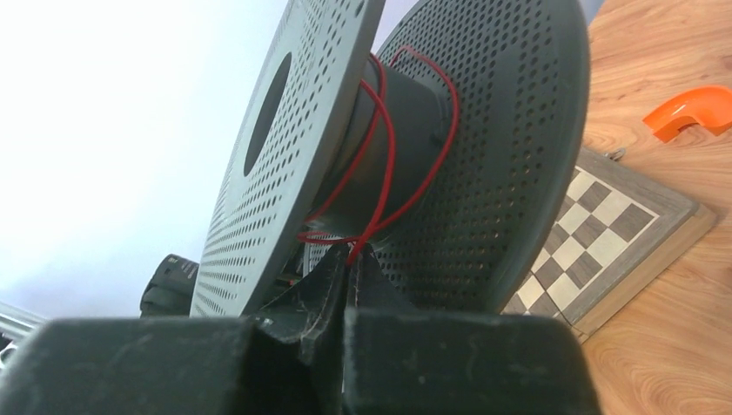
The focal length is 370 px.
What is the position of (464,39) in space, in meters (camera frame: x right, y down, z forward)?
(0.040, -0.068, 0.151)

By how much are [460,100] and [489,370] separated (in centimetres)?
12.6

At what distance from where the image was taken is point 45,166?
611mm

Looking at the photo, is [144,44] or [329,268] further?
[144,44]

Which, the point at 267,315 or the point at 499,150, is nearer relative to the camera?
the point at 267,315

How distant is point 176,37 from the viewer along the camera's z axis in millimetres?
593

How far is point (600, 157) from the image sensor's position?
0.416 metres

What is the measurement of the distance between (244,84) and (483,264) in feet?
1.991

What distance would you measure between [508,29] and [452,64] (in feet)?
0.099

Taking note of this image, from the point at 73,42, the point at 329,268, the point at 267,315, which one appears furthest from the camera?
the point at 73,42

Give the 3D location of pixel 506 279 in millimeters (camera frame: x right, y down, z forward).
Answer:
(37, 19, 100)

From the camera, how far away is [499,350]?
32mm

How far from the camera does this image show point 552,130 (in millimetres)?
100

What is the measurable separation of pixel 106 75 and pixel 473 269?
70.0 centimetres

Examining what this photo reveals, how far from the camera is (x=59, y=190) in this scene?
0.619 metres

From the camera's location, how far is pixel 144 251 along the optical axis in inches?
25.65

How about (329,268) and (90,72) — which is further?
(90,72)

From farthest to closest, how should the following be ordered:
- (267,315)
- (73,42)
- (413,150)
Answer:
(73,42), (413,150), (267,315)

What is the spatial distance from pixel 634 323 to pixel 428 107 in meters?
0.298

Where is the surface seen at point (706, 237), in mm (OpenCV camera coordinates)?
(274, 24, 300)

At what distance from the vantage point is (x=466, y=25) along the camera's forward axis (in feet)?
0.496

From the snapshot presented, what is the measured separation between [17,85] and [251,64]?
0.366 metres

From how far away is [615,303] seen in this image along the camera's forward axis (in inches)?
13.02
